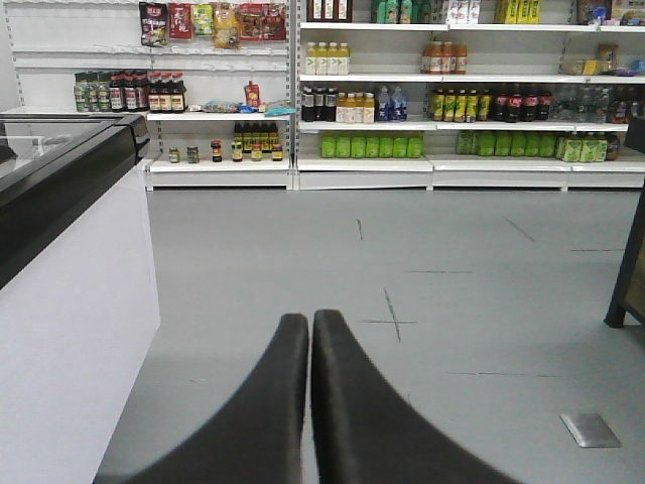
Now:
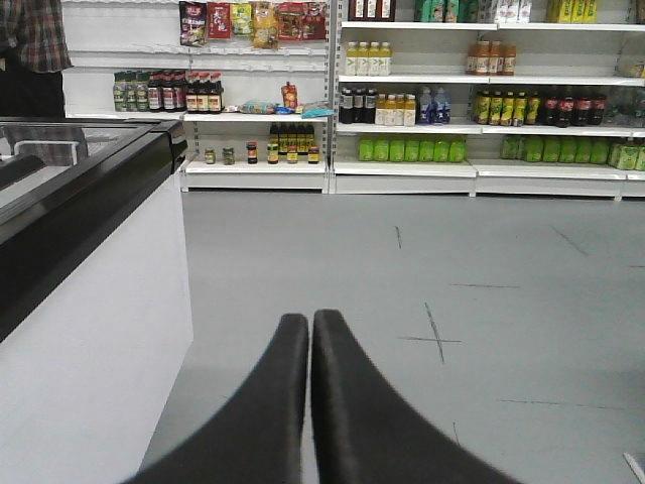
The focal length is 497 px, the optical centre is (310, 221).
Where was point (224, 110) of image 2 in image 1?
[187, 109]
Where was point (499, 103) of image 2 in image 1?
[452, 100]
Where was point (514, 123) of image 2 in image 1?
[467, 119]
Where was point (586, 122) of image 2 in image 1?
[533, 118]
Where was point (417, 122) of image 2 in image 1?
[376, 120]
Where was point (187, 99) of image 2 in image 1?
[150, 99]
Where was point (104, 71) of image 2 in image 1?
[64, 71]
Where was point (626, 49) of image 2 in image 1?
[568, 49]
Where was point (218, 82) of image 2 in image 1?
[180, 81]
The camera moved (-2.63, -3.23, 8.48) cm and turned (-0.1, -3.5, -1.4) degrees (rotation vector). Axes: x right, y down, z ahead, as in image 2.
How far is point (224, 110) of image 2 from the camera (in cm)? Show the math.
Match in image 1: (187, 109)
Lens distortion: small
Without the rotation = (187, 109) rotated by (0.1, 3.5, 1.4) degrees = (221, 107)
Disparity in x = 221 - 224 = -3 px, too small to triangulate
Depth by eye ≈ 321.1 cm
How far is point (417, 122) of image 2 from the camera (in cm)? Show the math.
Match in image 1: (376, 120)
Lens distortion: small
Without the rotation = (376, 120) rotated by (0.1, 3.5, 1.4) degrees = (410, 120)
Disparity in x = 410 - 417 = -7 px, too small to triangulate
Depth by eye ≈ 316.4 cm
